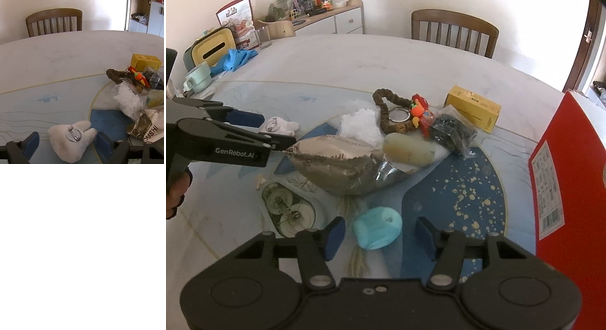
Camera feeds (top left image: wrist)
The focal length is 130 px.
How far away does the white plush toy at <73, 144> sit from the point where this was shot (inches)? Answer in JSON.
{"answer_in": 5.1}
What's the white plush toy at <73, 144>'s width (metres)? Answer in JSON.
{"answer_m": 0.039}
